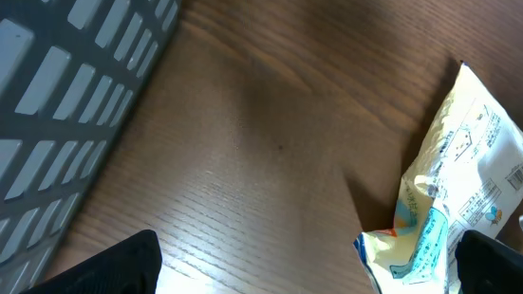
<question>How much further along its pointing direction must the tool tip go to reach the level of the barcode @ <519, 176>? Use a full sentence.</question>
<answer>For the fingertips to be even with the barcode @ <519, 176>, the arm must advance 15 centimetres.</answer>
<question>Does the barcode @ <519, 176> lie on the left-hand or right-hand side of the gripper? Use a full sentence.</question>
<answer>To bring the tool in line with the barcode @ <519, 176>, nudge it right.</answer>
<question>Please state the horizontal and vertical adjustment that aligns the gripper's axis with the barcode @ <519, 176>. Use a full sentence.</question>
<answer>The alignment correction needed for the barcode @ <519, 176> in gripper coordinates is 19 centimetres right and 7 centimetres down.</answer>
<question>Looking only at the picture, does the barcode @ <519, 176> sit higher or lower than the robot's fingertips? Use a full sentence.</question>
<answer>In the picture, the barcode @ <519, 176> appears higher than the robot's fingertips.</answer>
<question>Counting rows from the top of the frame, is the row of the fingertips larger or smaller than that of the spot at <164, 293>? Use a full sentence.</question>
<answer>The row number is smaller for the fingertips.</answer>
